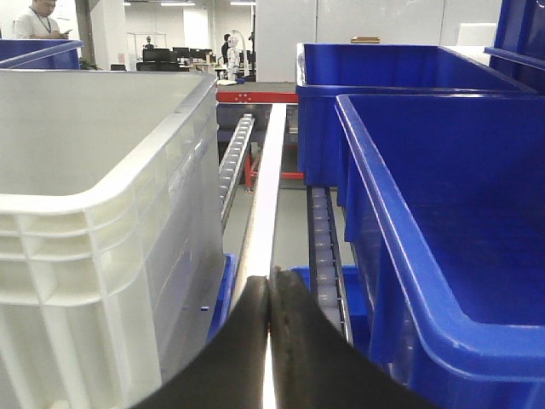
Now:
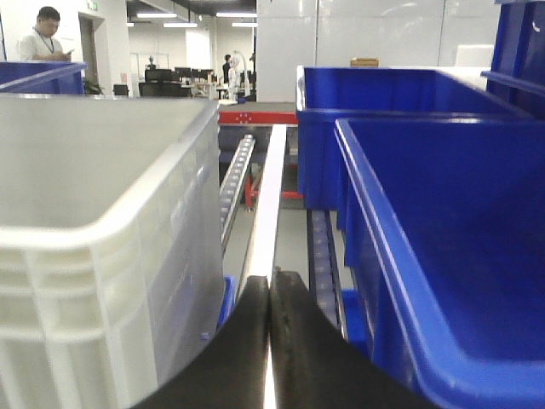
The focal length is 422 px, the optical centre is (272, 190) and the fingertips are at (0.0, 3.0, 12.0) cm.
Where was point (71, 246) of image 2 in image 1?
[65, 211]
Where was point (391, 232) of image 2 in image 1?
[393, 203]
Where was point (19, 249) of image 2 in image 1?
[11, 214]
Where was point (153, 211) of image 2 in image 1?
[150, 180]
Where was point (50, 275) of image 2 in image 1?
[44, 240]
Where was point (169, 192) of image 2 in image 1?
[166, 162]
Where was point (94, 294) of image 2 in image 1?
[91, 260]
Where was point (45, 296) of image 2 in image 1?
[40, 261]
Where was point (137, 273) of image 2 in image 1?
[134, 241]
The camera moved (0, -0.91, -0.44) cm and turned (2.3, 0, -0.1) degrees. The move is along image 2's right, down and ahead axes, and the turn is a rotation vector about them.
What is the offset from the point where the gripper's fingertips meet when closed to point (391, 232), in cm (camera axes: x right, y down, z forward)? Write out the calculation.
In image 1: (393, 203)
Lens distortion: small, but there's too little parallax to triangulate reliably
Depth ~ 29.3 cm
Right of the camera = (x - centre x) * depth / focal length = (391 - 272) * 29.3 / 422 = 8.3 cm
Down from the camera = (y - centre y) * depth / focal length = (232 - 190) * 29.3 / 422 = 2.9 cm
Offset = (right, down, depth) - fingertips = (8.3, 2.9, 29.3) - (0.0, 3.0, 12.0) = (8.3, -0.1, 17.3) cm
Would the fingertips close on that exact spot? no
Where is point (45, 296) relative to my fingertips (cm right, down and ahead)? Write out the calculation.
In image 1: (40, 261)
Lens distortion: small
Corrected for the turn = (40, 261) rotated by (-2.3, 0, 0.1) degrees = (38, 278)
Disparity in y = 278 - 296 = -18 px
Pixels from centre = 278 - 190 = 88 px
Depth = (focal length * move down - pixels from centre * move ahead) / disparity = (422 * (-0.91) - 88 * (-0.44)) / (-18) = (-384.02 - (-38.72)) / (-18) = -345.3 / (-18) = 19.2 cm
Right of the camera = (x - centre x) * depth / focal length = (45 - 272) * 19.2 / 422 = -10.3 cm
Down from the camera = (y - centre y) * depth / focal length = (296 - 190) * 19.2 / 422 = 4.8 cm
Offset = (right, down, depth) - fingertips = (-10.3, 4.8, 19.2) - (0.0, 3.0, 12.0) = (-10.3, 1.8, 7.2) cm
Would the fingertips close on that exact spot? no
